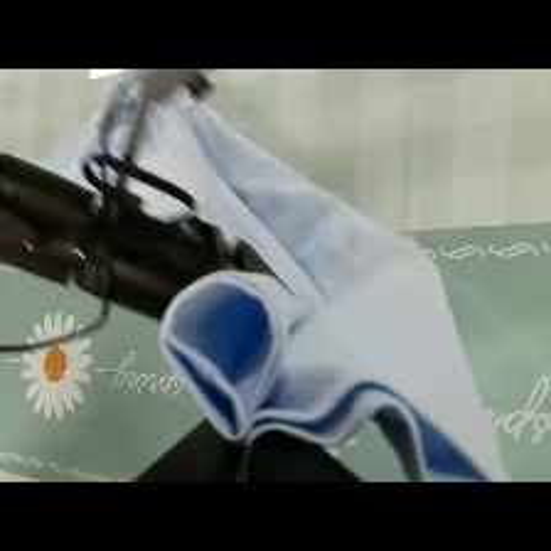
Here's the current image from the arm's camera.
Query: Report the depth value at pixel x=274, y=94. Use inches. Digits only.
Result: 20.5
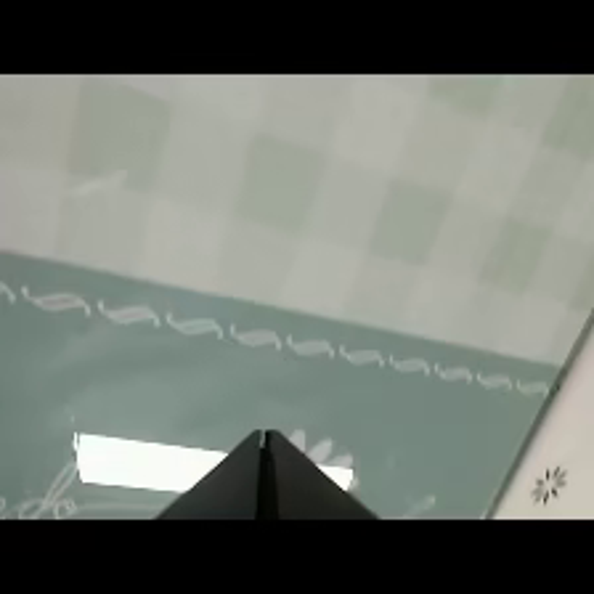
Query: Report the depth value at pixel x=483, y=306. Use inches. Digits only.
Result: 16.2
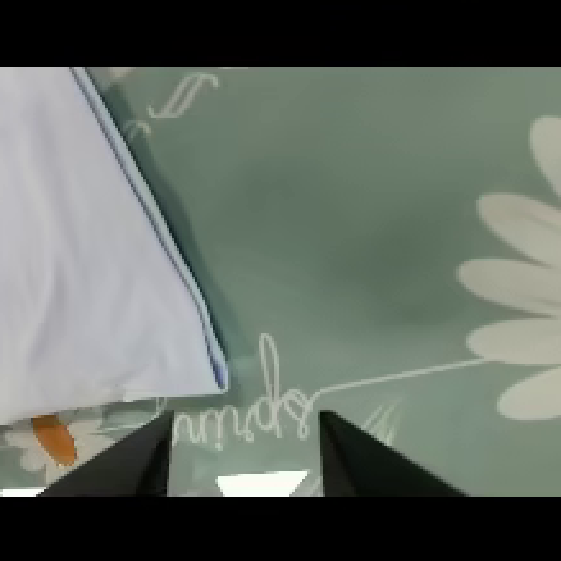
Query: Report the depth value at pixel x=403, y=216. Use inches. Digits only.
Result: 7.4
